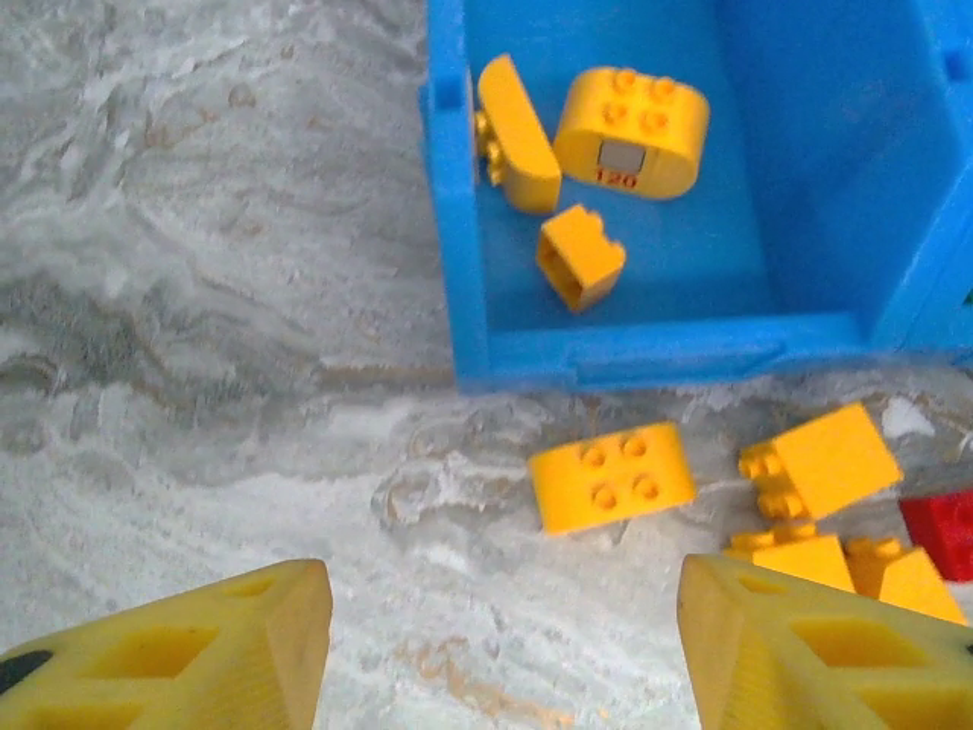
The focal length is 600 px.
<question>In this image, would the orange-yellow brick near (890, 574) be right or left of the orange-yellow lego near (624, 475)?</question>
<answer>Right.</answer>
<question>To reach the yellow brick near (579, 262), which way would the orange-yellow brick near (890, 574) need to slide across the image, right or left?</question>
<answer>Left.</answer>
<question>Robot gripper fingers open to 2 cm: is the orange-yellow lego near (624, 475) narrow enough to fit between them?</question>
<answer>No.</answer>
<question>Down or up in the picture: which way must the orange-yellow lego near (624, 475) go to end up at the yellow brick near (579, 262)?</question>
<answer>Up.</answer>
